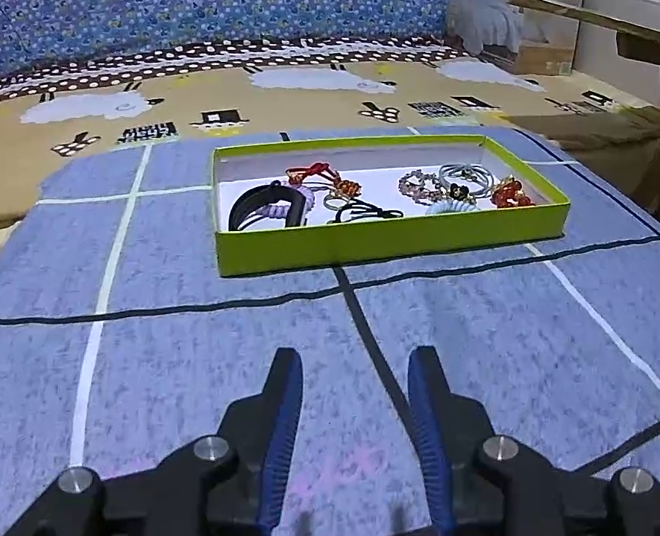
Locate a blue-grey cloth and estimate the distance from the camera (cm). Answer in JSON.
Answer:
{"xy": [211, 386], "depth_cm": 22.0}

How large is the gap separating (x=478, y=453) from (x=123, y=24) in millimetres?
1495

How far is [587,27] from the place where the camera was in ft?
4.037

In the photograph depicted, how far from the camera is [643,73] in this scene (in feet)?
3.571

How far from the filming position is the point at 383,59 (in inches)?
50.35

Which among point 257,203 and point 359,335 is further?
point 257,203

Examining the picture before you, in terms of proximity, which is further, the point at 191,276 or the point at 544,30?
the point at 544,30

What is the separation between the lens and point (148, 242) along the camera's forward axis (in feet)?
1.067

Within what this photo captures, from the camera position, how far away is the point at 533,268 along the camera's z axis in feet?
1.020

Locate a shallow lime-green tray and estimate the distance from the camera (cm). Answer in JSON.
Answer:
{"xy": [390, 244], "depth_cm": 31.1}

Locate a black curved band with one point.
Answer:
(255, 203)

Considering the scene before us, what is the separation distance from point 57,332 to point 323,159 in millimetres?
279

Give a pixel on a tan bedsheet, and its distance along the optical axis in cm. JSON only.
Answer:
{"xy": [286, 103], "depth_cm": 85.9}

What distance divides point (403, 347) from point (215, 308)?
11.2 cm

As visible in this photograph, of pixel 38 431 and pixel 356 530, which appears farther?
pixel 38 431

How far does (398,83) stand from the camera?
1029 mm

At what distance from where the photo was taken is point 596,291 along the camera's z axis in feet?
0.950

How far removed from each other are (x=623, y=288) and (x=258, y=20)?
1.373 metres

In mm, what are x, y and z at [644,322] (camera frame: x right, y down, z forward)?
(214, 41, 260)

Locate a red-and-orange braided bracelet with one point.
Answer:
(319, 177)

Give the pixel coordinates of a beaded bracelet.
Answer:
(420, 186)

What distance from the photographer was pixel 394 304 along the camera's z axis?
0.275 metres

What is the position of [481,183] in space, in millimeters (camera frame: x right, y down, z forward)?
(145, -80, 417)
